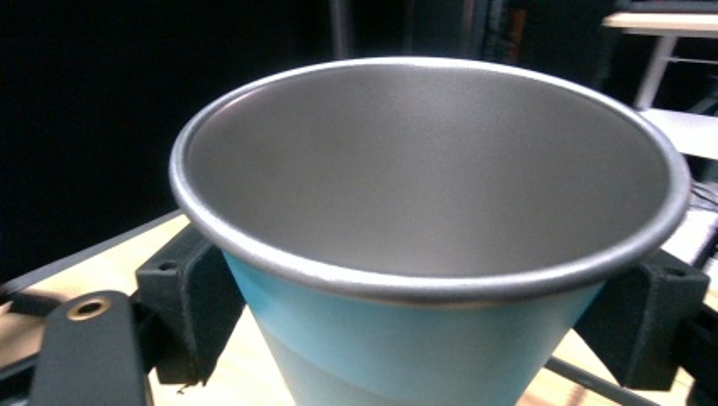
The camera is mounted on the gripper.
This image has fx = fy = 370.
Q: How far is the spot at pixel (679, 288) from me, looking through this camera?
A: The spot at pixel (679, 288) sits 6.5 cm from the camera.
Q: What is the true 3D distance from the spot at pixel (679, 288) to the spot at pixel (43, 259)?
A: The distance from the spot at pixel (679, 288) to the spot at pixel (43, 259) is 61.0 cm.
Q: If I drew a straight line from the spot at pixel (49, 88) to the spot at pixel (56, 197), how long would it be?
A: The distance from the spot at pixel (49, 88) to the spot at pixel (56, 197) is 13.1 cm.
Q: I need to know which of the spot at pixel (180, 46) and the spot at pixel (33, 291) is farther from the camera.
A: Of the pair the spot at pixel (180, 46) and the spot at pixel (33, 291), the one farther out is the spot at pixel (180, 46).
Q: If you measured straight from the spot at pixel (27, 176) to the spot at pixel (33, 291) with a ruler, what would you get?
A: Measured in 3D, the distance from the spot at pixel (27, 176) to the spot at pixel (33, 291) is 13.5 cm.
